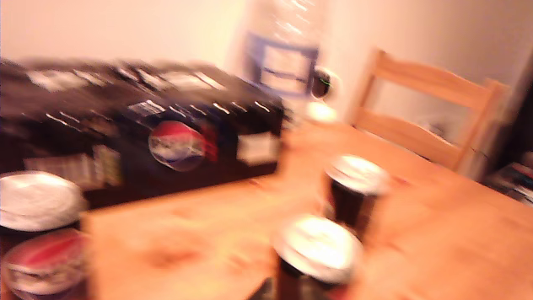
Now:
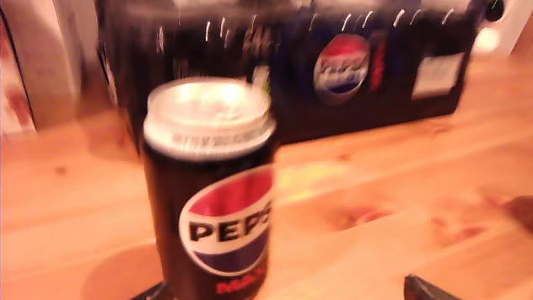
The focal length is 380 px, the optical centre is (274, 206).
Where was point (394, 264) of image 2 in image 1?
[192, 290]
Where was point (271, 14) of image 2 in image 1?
[107, 108]
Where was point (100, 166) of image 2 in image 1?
out of view
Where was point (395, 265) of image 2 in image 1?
[193, 291]
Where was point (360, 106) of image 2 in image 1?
[192, 171]
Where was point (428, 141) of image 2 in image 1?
[248, 196]
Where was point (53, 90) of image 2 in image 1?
out of view
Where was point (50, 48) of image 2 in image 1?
out of view
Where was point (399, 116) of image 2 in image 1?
[228, 177]
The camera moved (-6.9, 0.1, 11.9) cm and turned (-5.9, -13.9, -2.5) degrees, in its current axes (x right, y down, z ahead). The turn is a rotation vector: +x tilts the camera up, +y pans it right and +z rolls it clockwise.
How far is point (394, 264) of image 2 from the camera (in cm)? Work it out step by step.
In image 1: (192, 290)
Lens distortion: small
Corrected for the turn = (192, 290) rotated by (5.9, 13.9, 2.5) degrees = (283, 247)
Parallax in x = 283 − 394 = -111 px
Pixels from centre = 283 − 274 = 9 px
Depth = (focal length × move right − pixels from centre × move ahead) ÷ parallax = (380 × (-6.9) − 9 × 11.9) ÷ (-111) = (-2622 − 107.1) ÷ (-111) = -2729.1 ÷ (-111) = 24.6 cm
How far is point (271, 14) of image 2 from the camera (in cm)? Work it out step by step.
In image 1: (107, 108)
Lens distortion: small
Corrected for the turn = (107, 108) rotated by (5.9, 13.9, 2.5) degrees = (210, 68)
Parallax in x = 210 − 271 = -61 px
Pixels from centre = 210 − 274 = -64 px
Depth = (focal length × move right − pixels from centre × move ahead) ÷ parallax = (380 × (-6.9) − (-64) × 11.9) ÷ (-61) = (-2622 − (-761.6)) ÷ (-61) = -1860.4 ÷ (-61) = 30.5 cm
